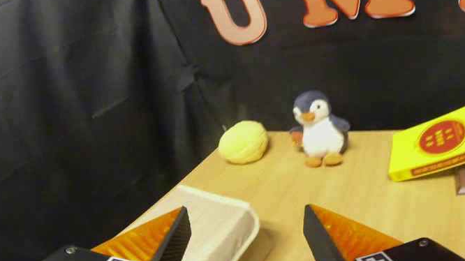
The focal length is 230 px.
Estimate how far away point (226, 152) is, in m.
0.752
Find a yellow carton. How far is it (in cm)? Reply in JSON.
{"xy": [433, 151], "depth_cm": 39.1}
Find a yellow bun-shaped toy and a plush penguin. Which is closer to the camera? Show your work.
Yellow bun-shaped toy: at (241, 144), depth ~ 73.2 cm
Plush penguin: at (318, 134), depth ~ 63.0 cm
Comparison: 63.0 < 73.2
Closer to the camera: plush penguin
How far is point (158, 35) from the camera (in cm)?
106.0
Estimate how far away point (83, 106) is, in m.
0.797
